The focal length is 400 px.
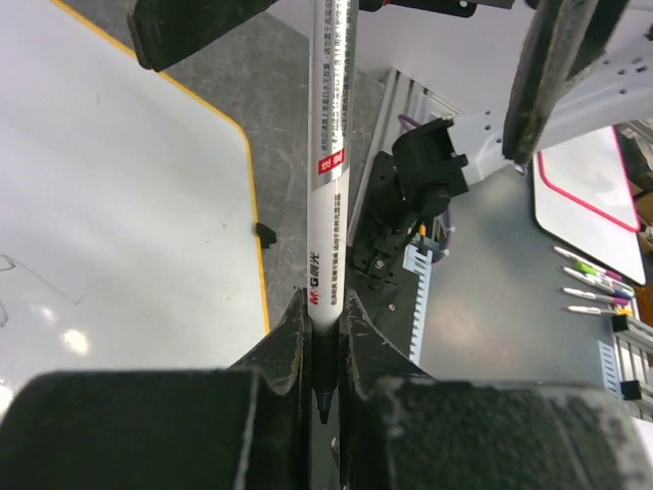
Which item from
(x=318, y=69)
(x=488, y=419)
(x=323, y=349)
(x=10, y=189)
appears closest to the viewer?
(x=488, y=419)

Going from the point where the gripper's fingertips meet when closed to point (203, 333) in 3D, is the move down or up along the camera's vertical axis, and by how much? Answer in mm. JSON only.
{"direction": "down", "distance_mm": 49}

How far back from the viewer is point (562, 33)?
7.2 cm

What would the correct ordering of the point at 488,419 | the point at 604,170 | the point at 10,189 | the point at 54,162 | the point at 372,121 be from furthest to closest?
the point at 604,170 → the point at 372,121 → the point at 54,162 → the point at 10,189 → the point at 488,419

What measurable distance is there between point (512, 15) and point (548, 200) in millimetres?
327

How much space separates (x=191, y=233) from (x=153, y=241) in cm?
4.2

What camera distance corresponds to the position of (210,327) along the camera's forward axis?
32.2cm

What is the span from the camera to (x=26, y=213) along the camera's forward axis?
0.217 meters

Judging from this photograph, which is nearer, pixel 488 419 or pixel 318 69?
pixel 488 419

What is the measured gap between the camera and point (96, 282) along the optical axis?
24.4 cm

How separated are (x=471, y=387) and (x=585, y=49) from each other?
0.421ft

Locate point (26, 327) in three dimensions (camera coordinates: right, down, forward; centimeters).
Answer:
(-15.4, 4.1, 19.9)

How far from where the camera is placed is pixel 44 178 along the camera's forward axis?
233mm

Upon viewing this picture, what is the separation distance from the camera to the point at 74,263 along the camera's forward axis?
0.234 metres

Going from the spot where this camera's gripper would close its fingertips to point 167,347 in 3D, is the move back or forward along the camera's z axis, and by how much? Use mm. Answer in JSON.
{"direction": "forward", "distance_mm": 130}

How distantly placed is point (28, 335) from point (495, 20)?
705 millimetres

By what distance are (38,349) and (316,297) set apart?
0.573 ft

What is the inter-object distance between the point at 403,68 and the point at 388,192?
0.329m

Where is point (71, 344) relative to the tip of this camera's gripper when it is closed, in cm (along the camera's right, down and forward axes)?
(-14.1, 3.5, 6.8)

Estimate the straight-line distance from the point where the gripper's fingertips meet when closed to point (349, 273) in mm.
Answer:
332

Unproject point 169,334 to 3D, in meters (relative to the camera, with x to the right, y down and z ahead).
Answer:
(-0.117, 0.063, 0.285)

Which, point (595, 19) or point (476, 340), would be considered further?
point (476, 340)

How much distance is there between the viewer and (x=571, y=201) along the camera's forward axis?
0.779 m

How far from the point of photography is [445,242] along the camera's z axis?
570mm

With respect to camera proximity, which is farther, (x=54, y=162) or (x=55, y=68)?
(x=55, y=68)

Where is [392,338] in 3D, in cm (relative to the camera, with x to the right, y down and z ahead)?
(7.0, 10.9, 47.1)

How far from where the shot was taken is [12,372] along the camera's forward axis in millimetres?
188
